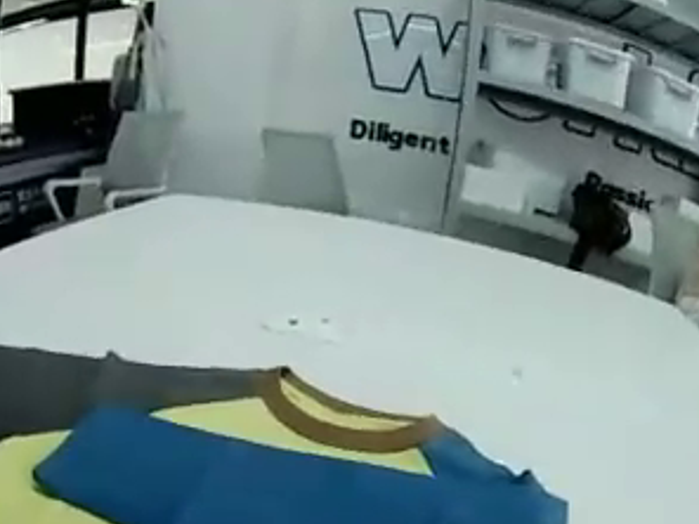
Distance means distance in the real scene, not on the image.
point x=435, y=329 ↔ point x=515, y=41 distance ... 1.81 meters
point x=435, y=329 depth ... 0.53 meters
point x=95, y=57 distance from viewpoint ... 3.21 meters
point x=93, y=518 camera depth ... 0.20 meters
